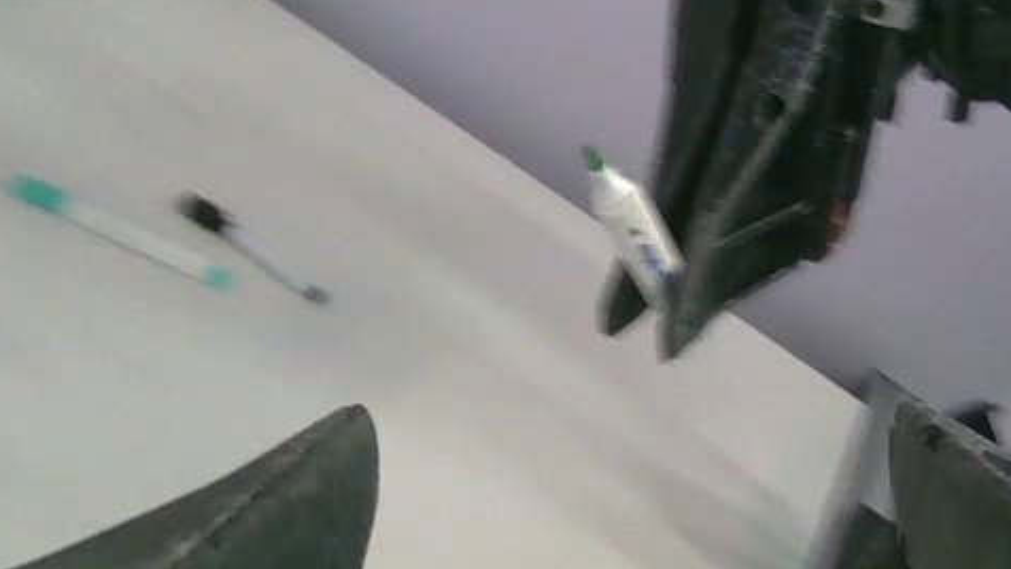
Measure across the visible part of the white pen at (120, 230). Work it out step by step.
Physical span ≈ 12.9 cm
Edges: (12, 181), (232, 281)
Span in the image = √((232 − 12)² + (281 − 181)²) = 242 px
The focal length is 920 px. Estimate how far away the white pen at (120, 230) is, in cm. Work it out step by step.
Depth = focal length × physical span ÷ span in the image = 920 × 12.9 ÷ 242 = 49.0 cm
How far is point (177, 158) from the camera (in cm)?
59.9
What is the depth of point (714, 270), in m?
0.283
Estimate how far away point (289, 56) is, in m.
0.783
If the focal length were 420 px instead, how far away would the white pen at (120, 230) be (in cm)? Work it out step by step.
Depth = focal length × physical span ÷ span in the image = 420 × 12.9 ÷ 242 = 22.4 cm
